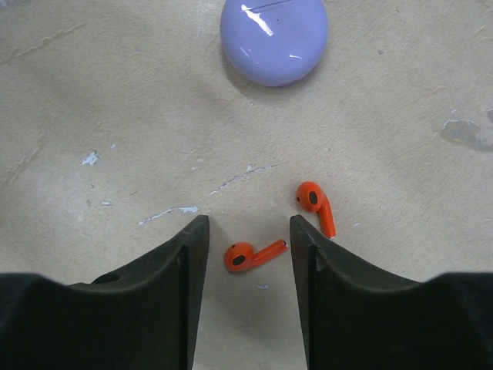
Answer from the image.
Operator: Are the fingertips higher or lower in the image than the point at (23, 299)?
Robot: In the image, the fingertips appear higher than the point at (23, 299).
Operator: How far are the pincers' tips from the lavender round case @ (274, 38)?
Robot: Straight-line range from the fingertips to the lavender round case @ (274, 38): 8.4 cm.
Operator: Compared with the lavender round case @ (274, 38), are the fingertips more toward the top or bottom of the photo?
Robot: The fingertips are nearer the bottom of the photo than the lavender round case @ (274, 38).
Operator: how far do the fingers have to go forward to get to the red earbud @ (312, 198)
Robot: Along the gripper's pointing direction, the red earbud @ (312, 198) lies ahead of the fingertips by 0.7 cm.
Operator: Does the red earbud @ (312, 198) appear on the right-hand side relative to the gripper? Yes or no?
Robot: Yes
